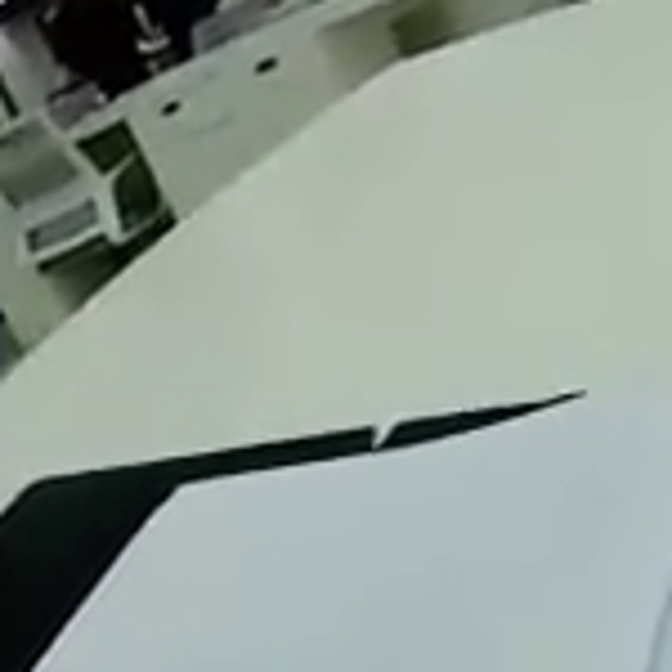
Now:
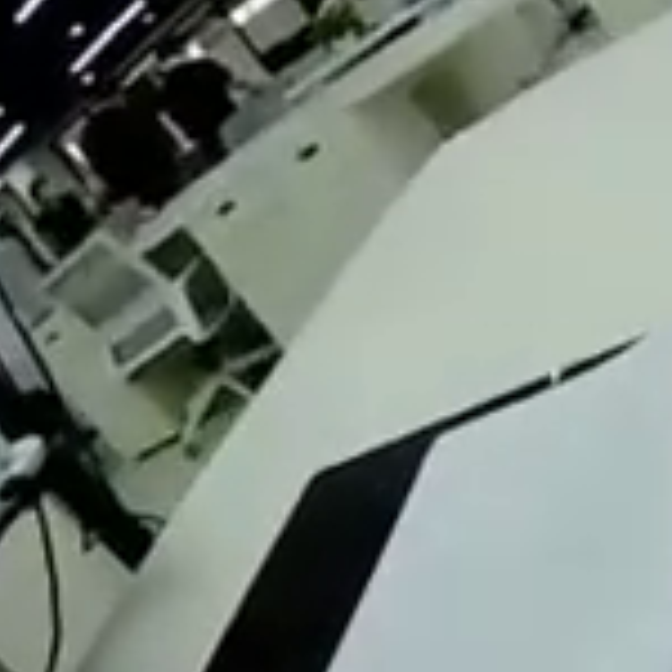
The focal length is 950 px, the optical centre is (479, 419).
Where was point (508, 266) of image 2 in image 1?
[390, 227]
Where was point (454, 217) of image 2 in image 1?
[357, 151]
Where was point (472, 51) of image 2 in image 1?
out of view
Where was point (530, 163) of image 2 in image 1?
[471, 102]
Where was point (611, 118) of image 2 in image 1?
[588, 63]
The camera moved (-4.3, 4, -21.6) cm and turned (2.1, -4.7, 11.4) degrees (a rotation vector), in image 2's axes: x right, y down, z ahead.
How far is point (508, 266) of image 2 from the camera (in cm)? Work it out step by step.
Match in image 1: (390, 227)
Lens distortion: small
With the camera's turn undone = (390, 227) rotated by (-2.1, 4.7, -11.4) degrees = (436, 277)
Parallax in x = 436 - 508 = -72 px
Pixels from centre = 436 - 479 = -43 px
Depth = (focal length * move right - pixels from centre * move ahead) / parallax = (950 * (-4.3) - (-43) * (-21.6)) / (-72) = (-4085 - 928.8) / (-72) = -5013.8 / (-72) = 69.6 cm
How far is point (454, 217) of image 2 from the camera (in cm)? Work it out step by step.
Match in image 1: (357, 151)
Lens distortion: too large to triangulate
Estimated depth: about 88.7 cm
